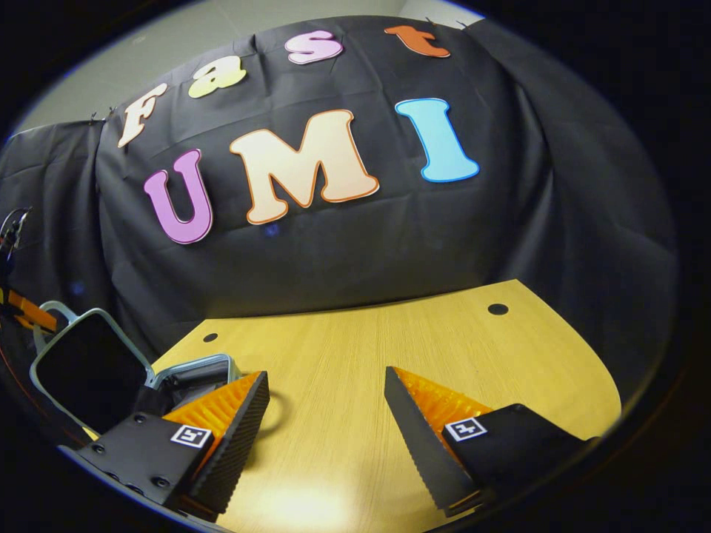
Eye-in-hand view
Operator: Which one is closer up, the spot at pixel (284, 399) or the table at pixel (384, 341)?
Robot: The spot at pixel (284, 399).
Operator: Work out how far the spot at pixel (394, 263) is from the camera's viewpoint. [inches]
Robot: 25.1 inches.
Operator: camera distance: the spot at pixel (337, 360) less than the spot at pixel (264, 247)? True or false?
Robot: True.
Operator: If you measured straight from the spot at pixel (337, 360) to the table at pixel (384, 341) with a ruler, what would you get in inches?
Robot: 4.6 inches.
Operator: What's the depth to the spot at pixel (304, 216) in inches?
Robot: 23.4 inches.
